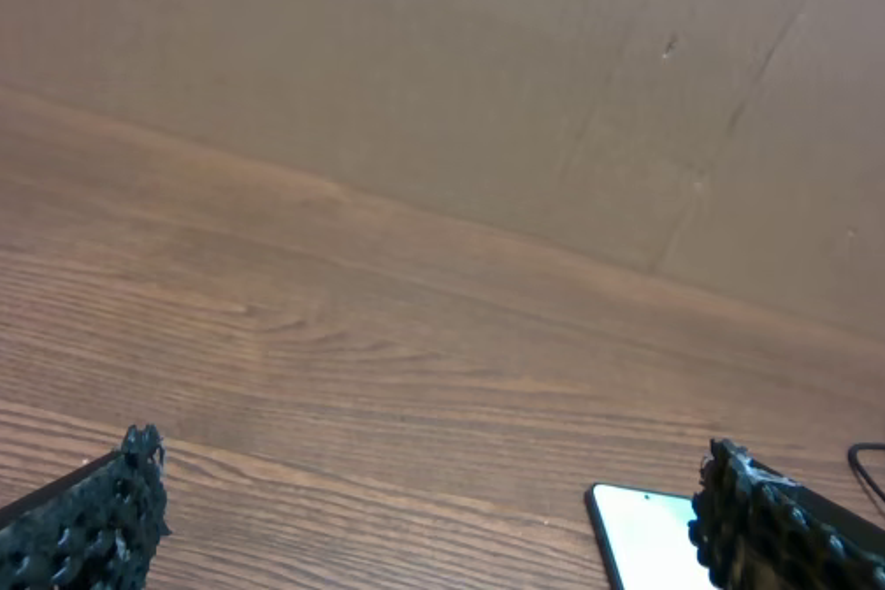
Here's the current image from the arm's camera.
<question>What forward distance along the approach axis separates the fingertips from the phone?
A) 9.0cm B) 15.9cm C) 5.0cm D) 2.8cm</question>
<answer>B)</answer>
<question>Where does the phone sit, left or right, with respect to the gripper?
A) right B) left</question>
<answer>A)</answer>
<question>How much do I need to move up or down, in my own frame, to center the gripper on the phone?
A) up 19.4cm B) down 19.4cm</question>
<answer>B)</answer>
